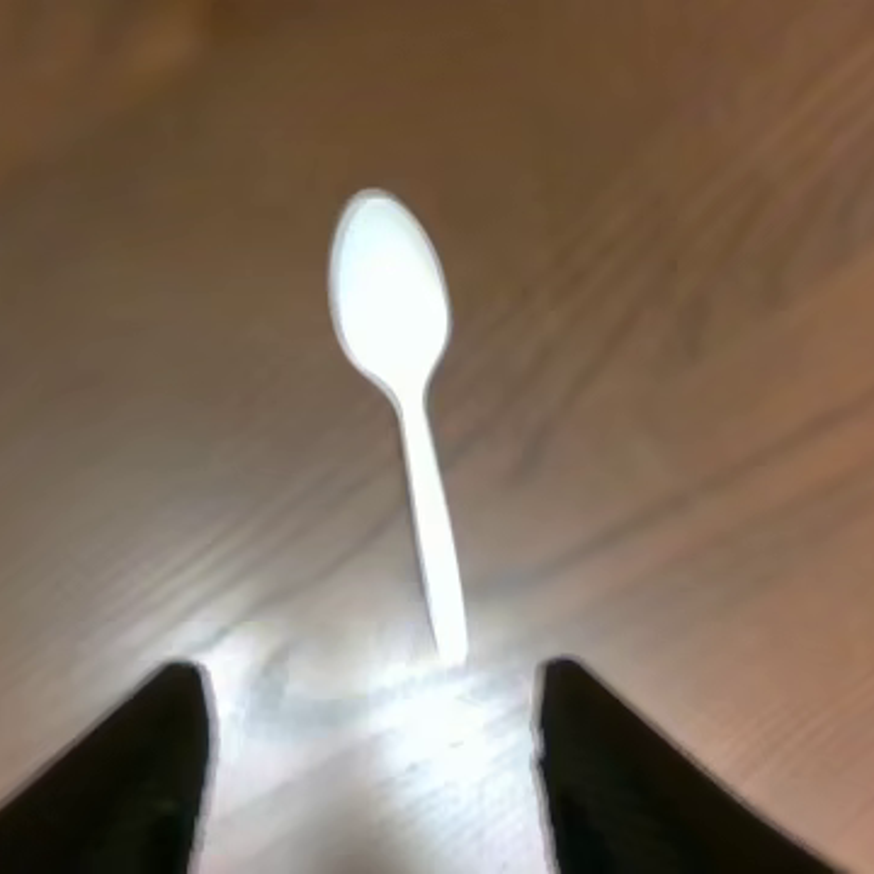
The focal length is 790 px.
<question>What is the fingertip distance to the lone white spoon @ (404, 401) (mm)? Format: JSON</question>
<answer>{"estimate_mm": 183}</answer>
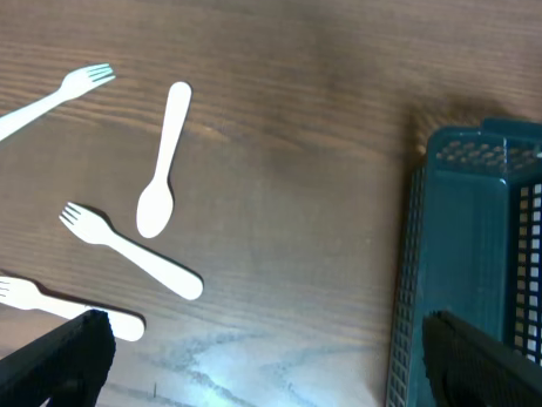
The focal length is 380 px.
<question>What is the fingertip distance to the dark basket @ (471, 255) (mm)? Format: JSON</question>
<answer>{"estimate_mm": 341}</answer>
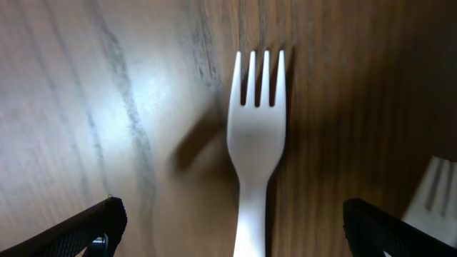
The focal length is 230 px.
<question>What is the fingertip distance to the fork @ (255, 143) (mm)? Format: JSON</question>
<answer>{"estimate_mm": 34}</answer>
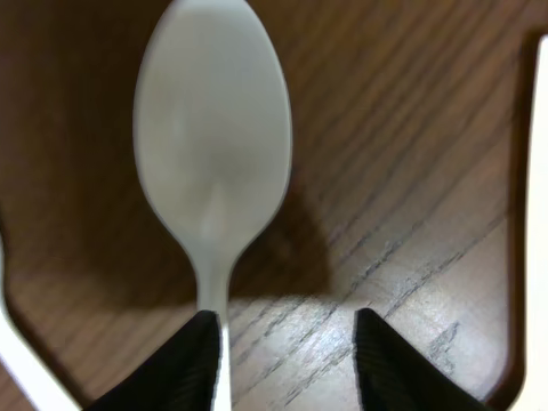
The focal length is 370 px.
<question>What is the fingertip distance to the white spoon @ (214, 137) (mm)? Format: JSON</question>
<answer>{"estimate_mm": 56}</answer>
